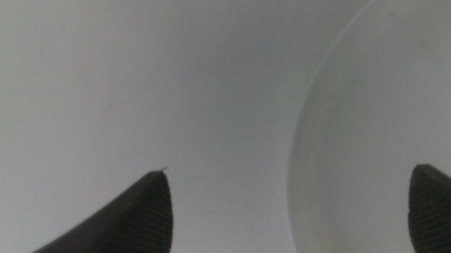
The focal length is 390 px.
[INFO] L/R offset to the white bowl at (432, 98): Right 6 cm
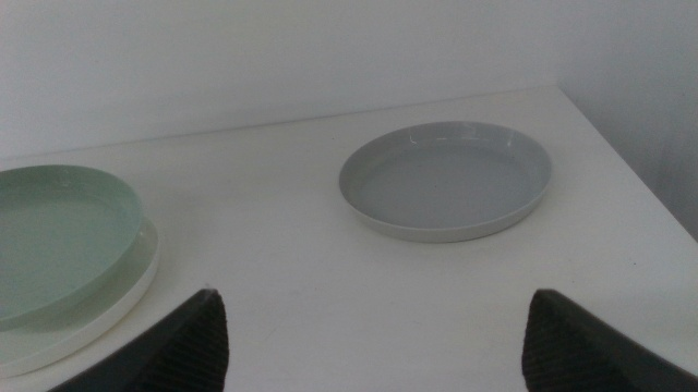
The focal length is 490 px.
[INFO] L/R offset to the grey bowl at (447, 179): Right 8 cm
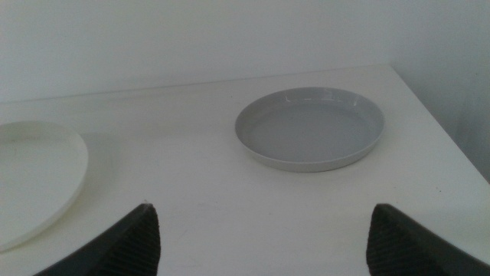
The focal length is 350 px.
[INFO] L/R offset to the grey bowl at (311, 126): Right 8 cm
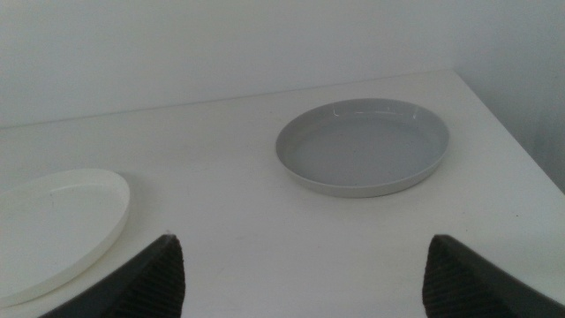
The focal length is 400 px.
[INFO] L/R offset to the grey bowl at (362, 145): Right 8 cm
